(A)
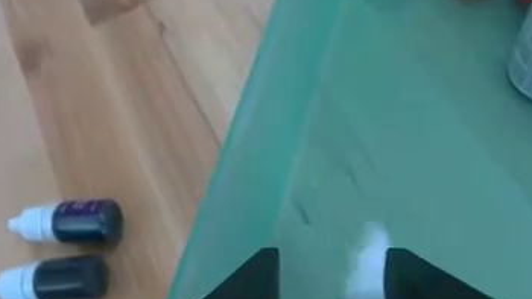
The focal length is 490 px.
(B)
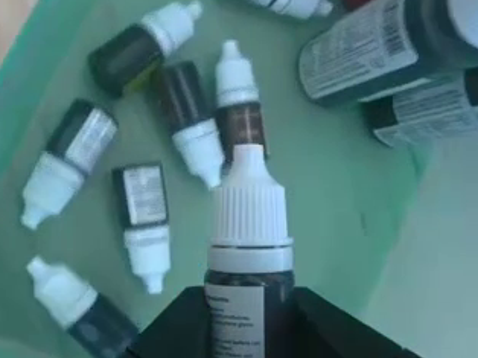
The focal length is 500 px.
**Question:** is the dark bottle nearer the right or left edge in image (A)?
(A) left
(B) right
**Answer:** (A) left

